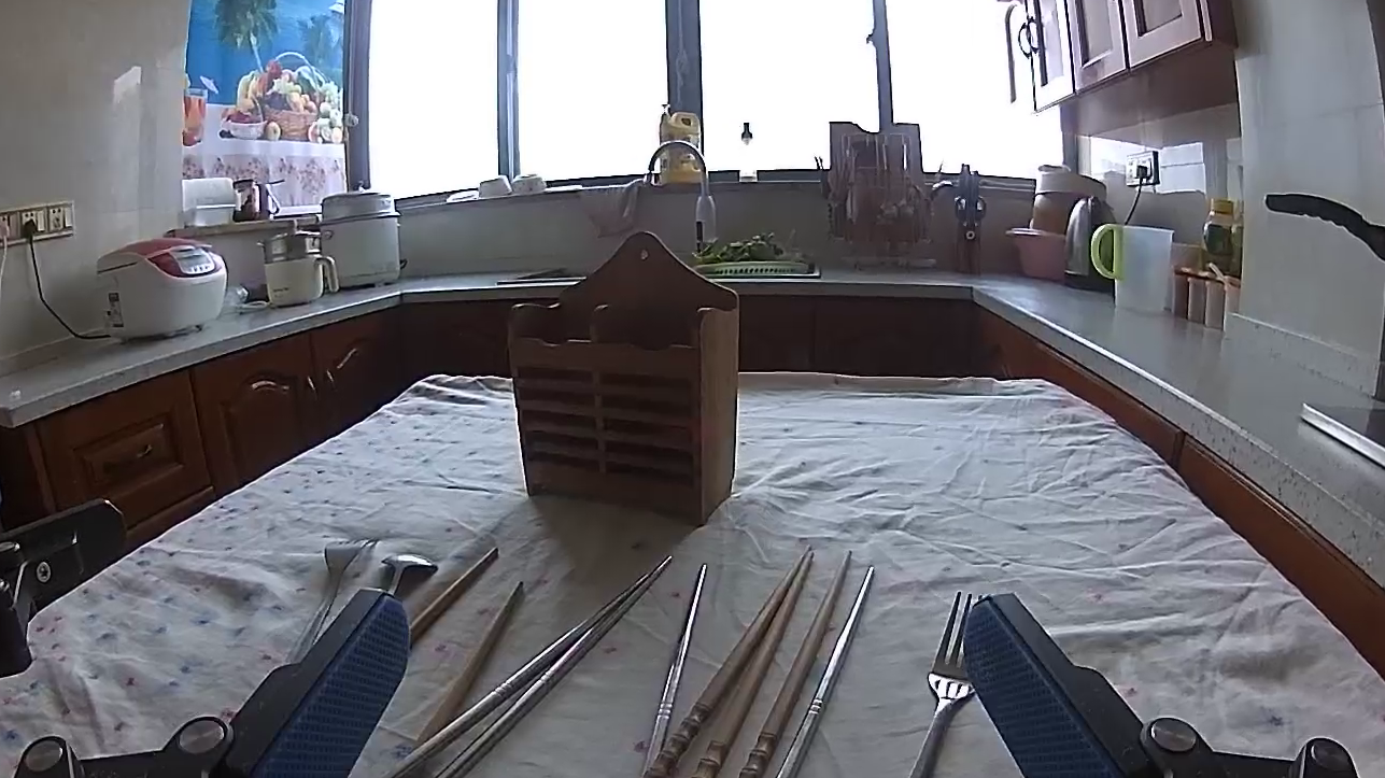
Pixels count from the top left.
### Would a person carrying the slatted wooden utensil holder at x=625, y=369 over to the rice cooker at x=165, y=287 have to move it toward the right or the left side of the photo?
[A] right
[B] left
B

### Hey, quick question: would the slatted wooden utensil holder at x=625, y=369 be too wide for the gripper if the fingers open to 10 cm?
[A] Yes
[B] No
A

### Quick one: is the rice cooker farther from the lens than the slatted wooden utensil holder at x=625, y=369, or closer?
[A] closer
[B] farther
B

